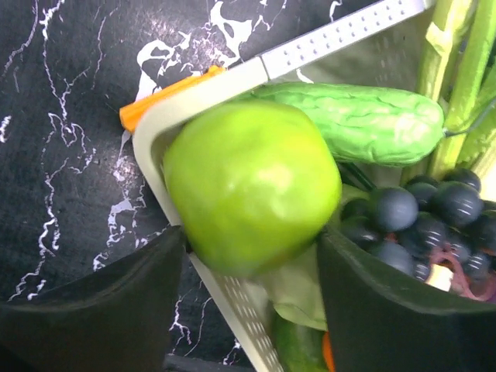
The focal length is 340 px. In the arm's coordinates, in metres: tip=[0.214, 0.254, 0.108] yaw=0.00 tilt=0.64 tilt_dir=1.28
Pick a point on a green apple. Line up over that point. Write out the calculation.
Green apple: pixel (253, 187)
Where the gripper would land: (249, 232)
Error right in the image ≈ -0.005 m
Error up in the image ≈ 0.029 m
Image right, in the arm's axes = (cos(yaw), sin(yaw)) = (cos(0.00), sin(0.00)) = (1.000, 0.000)
Image up, in the arm's axes = (-sin(yaw), cos(yaw)) = (0.000, 1.000)
Move = error right * image right + error up * image up = -0.005 * (1.000, 0.000) + 0.029 * (0.000, 1.000) = (-0.005, 0.029) m
Goal = tip + move = (0.214, 0.254) + (-0.005, 0.029) = (0.209, 0.283) m
Length of the move = sqrt((-0.005)^2 + 0.029^2) = 0.029 m
Lined up to begin with (within 0.02 m)? 0.029 >= 0.02, so no
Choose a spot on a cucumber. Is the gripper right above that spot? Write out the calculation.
Cucumber: pixel (358, 119)
Where the gripper would land: (249, 232)
Error right in the image ≈ 0.055 m
Error up in the image ≈ 0.048 m
Image right, in the arm's axes = (cos(yaw), sin(yaw)) = (cos(0.00), sin(0.00)) = (1.000, 0.000)
Image up, in the arm's axes = (-sin(yaw), cos(yaw)) = (0.000, 1.000)
Move = error right * image right + error up * image up = 0.055 * (1.000, 0.000) + 0.048 * (0.000, 1.000) = (0.055, 0.048) m
Goal = tip + move = (0.214, 0.254) + (0.055, 0.048) = (0.269, 0.302) m
Length of the move = sqrt(0.055^2 + 0.048^2) = 0.073 m
Lined up (within 0.02 m)? 0.073 >= 0.02, so no
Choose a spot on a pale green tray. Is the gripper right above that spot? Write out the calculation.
Pale green tray: pixel (343, 35)
Where the gripper would land: (249, 232)
Error right in the image ≈ 0.043 m
Error up in the image ≈ 0.084 m
Image right, in the arm's axes = (cos(yaw), sin(yaw)) = (cos(0.00), sin(0.00)) = (1.000, 0.000)
Image up, in the arm's axes = (-sin(yaw), cos(yaw)) = (0.000, 1.000)
Move = error right * image right + error up * image up = 0.043 * (1.000, 0.000) + 0.084 * (0.000, 1.000) = (0.043, 0.084) m
Goal = tip + move = (0.214, 0.254) + (0.043, 0.084) = (0.257, 0.338) m
Length of the move = sqrt(0.043^2 + 0.084^2) = 0.094 m
Lined up (within 0.02 m)? 0.094 >= 0.02, so no
